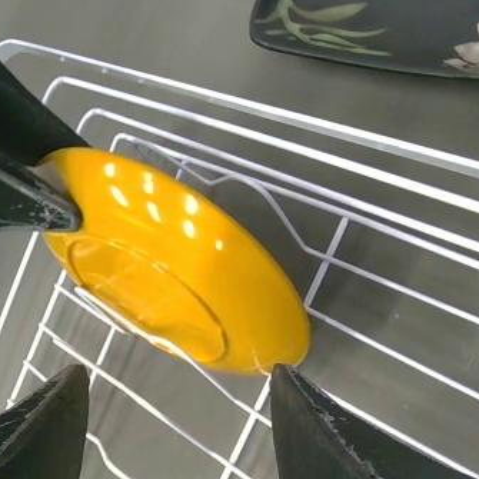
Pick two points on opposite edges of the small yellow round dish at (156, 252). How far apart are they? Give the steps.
Physical span ~ 11.6 cm
Edges: (71, 197), (303, 354)
Span in pixels = sqrt((303 - 71)**2 + (354 - 197)**2) = 280 px
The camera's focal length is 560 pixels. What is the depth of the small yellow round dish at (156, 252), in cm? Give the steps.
Distance = focal length * physical span / span in pixels = 560 * 11.6 / 280 = 23.2 cm
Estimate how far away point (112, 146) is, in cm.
40.1
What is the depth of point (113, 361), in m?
0.378
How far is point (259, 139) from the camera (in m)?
0.332
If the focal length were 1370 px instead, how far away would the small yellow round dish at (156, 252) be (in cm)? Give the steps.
Distance = focal length * physical span / span in pixels = 1370 * 11.6 / 280 = 56.8 cm
